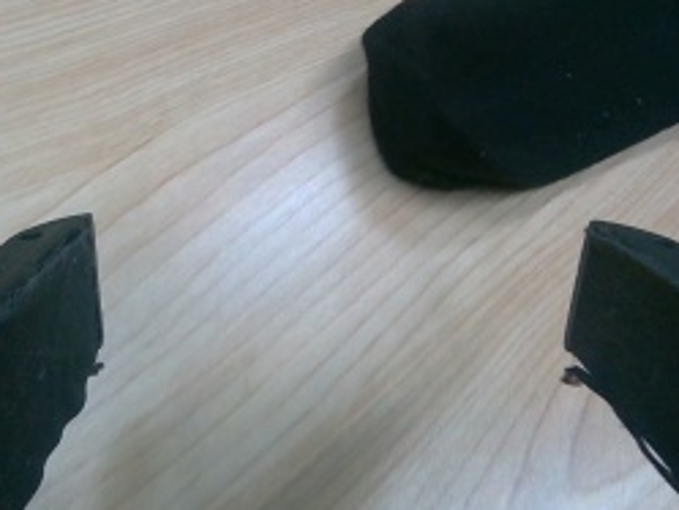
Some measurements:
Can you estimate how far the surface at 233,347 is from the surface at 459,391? 5.4 centimetres
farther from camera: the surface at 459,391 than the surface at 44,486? Yes
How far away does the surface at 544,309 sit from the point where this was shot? 16.3 centimetres
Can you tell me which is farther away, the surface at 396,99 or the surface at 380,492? The surface at 396,99
